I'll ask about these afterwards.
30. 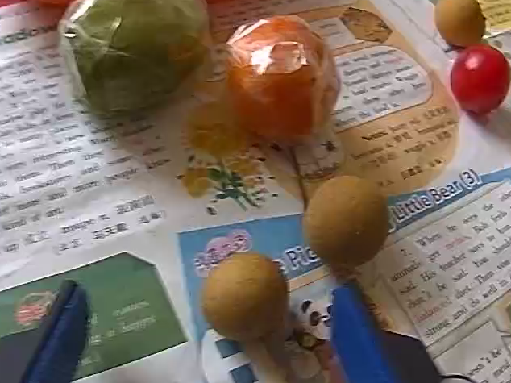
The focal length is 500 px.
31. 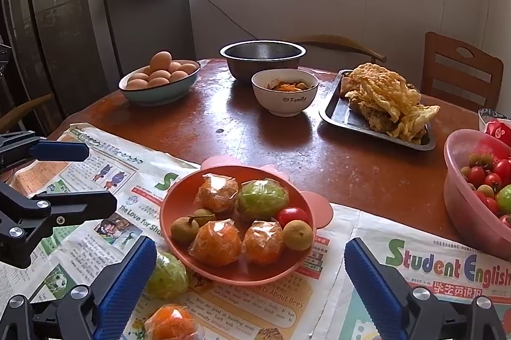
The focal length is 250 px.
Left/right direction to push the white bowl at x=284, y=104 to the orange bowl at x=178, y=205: left.
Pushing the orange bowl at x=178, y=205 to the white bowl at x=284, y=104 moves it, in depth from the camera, farther
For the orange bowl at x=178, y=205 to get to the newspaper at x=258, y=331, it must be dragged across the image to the right.
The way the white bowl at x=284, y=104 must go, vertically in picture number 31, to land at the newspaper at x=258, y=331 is down.
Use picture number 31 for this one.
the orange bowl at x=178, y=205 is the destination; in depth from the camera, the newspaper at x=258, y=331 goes farther
